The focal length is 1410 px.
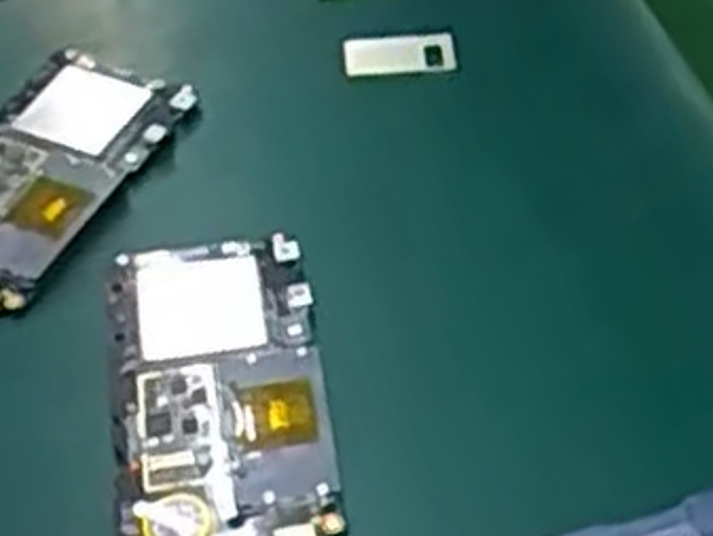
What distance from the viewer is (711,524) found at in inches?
15.02

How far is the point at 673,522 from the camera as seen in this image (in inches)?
14.95

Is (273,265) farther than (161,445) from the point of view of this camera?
Yes

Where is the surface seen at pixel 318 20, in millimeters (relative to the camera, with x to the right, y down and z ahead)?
(-16, -104, 590)

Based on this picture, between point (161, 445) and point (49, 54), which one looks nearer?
point (161, 445)

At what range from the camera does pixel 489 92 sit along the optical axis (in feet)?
1.820

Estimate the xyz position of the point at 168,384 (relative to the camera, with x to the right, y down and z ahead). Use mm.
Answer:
(-60, 37, 450)

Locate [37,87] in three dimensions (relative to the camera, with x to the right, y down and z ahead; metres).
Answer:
(-0.124, -0.070, 0.553)

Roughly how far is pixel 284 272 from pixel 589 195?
0.397ft

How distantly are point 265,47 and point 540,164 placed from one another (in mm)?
129

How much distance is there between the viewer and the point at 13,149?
1.735ft

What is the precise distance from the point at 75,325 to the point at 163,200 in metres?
0.067

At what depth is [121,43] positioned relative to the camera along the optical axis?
583mm

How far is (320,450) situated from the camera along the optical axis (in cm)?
42.4

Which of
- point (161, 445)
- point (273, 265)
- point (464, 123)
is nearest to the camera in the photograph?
point (161, 445)

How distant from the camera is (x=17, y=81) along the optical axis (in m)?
0.561

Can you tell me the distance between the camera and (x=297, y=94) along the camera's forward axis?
1.821 ft

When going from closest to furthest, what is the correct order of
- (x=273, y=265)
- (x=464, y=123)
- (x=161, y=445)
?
(x=161, y=445), (x=273, y=265), (x=464, y=123)

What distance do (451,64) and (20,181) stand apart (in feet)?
0.574

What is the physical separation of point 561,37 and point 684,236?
104mm

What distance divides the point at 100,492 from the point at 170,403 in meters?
0.036

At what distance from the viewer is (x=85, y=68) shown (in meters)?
0.560
